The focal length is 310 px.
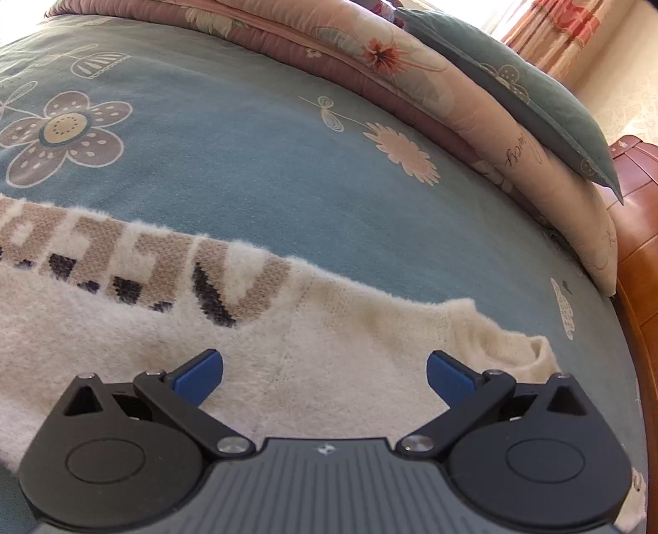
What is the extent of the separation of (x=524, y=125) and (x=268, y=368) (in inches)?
29.83

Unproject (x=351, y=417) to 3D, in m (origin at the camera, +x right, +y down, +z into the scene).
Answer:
(0.014, 0.089, 0.171)

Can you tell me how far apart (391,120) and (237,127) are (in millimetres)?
352

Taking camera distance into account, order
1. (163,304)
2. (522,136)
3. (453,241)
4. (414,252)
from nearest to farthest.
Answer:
(163,304), (414,252), (453,241), (522,136)

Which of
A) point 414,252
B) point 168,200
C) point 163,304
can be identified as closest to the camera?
point 163,304

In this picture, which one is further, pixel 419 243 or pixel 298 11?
pixel 298 11

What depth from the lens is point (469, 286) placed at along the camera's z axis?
0.325m

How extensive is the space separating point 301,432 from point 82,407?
0.370 ft

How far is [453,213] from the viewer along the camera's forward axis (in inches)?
16.56

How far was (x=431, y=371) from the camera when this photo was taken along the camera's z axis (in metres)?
0.132

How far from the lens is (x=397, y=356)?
0.217m

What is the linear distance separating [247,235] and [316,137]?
0.202 metres

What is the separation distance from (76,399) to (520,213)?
2.560 ft

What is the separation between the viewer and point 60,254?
5.39 inches

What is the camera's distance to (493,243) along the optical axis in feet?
1.418

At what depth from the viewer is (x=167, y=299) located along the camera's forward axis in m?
0.158

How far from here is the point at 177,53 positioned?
1.289 ft

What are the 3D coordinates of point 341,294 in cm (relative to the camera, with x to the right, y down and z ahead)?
(0.8, 1.9, 21.2)

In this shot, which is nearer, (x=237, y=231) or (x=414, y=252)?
(x=237, y=231)

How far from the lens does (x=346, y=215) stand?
295mm

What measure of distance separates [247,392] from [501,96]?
75.7 cm

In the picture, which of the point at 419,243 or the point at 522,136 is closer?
the point at 419,243

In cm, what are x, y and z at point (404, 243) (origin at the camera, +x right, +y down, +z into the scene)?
(7.7, -2.5, 31.4)
